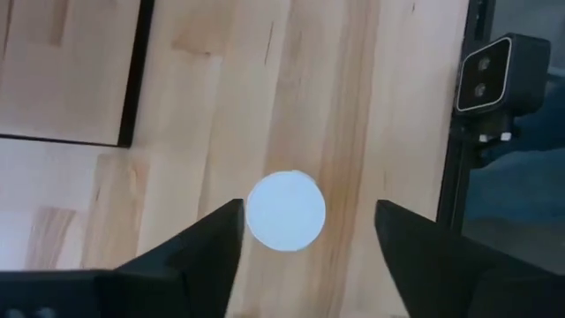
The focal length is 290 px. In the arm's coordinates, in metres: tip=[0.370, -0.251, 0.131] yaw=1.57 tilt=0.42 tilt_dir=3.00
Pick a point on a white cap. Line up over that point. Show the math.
White cap: at (285, 210)
Spot straight below the gripper: (297, 201)
Offset right in the picture ≈ -0.006 m
Offset up in the picture ≈ -0.005 m
Picture right, in the arm's axes = (cos(yaw), sin(yaw)) = (cos(1.57), sin(1.57)) = (0.001, 1.000)
Picture up, in the arm's axes = (-sin(yaw), cos(yaw)) = (-1.000, 0.001)
Move = offset right * picture right + offset up * picture up = -0.006 * (0.001, 1.000) + (-0.005) * (-1.000, 0.001) = (0.005, -0.006) m
New position = tip + move = (0.370, -0.251) + (0.005, -0.006) = (0.375, -0.257) m
Distance to move = sqrt(0.005^2 + (-0.006)^2) = 0.008 m
Lined up before moving (within 0.02 m)? 0.008 < 0.02, so yes
